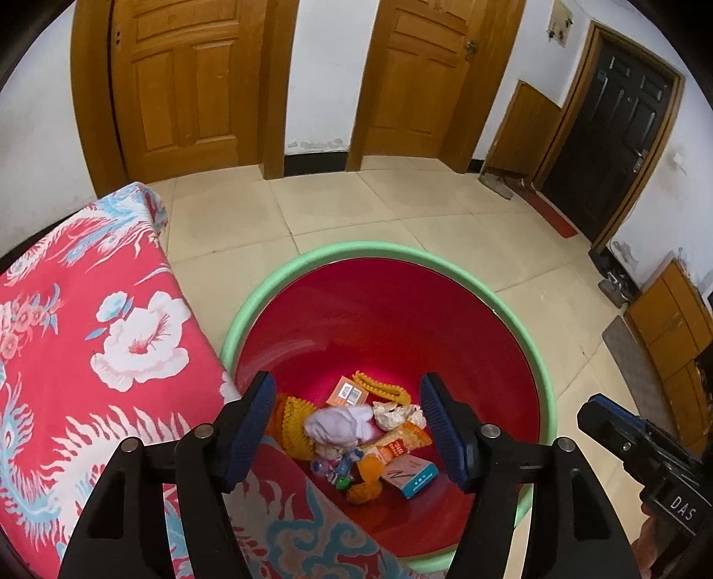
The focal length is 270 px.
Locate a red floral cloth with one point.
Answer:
[89,356]

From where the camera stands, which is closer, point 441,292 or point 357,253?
point 357,253

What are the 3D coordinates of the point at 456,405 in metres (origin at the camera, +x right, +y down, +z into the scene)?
(0.037, 0.035, 0.087)

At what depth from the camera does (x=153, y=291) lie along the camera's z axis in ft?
0.471

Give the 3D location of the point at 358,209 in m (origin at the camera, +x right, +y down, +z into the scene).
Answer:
(0.039, -0.430, 1.196)

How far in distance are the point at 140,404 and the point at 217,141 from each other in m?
1.504

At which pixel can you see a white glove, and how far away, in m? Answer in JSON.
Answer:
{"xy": [341, 426], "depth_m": 0.304}

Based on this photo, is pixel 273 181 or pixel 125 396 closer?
pixel 125 396

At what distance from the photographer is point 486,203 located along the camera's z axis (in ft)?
4.994

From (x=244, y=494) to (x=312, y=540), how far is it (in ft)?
0.114

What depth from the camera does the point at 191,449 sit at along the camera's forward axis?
6.1 centimetres

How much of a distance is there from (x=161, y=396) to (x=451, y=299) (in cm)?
23.7

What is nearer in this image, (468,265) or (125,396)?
(125,396)

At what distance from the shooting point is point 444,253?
1108mm

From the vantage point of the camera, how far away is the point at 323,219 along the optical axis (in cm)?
110.9

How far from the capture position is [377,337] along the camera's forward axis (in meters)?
0.317

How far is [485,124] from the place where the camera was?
56.46 inches

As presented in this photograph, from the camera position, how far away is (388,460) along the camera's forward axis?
0.320 meters

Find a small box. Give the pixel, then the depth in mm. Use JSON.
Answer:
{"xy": [409, 477], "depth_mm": 266}

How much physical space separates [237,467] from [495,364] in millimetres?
231
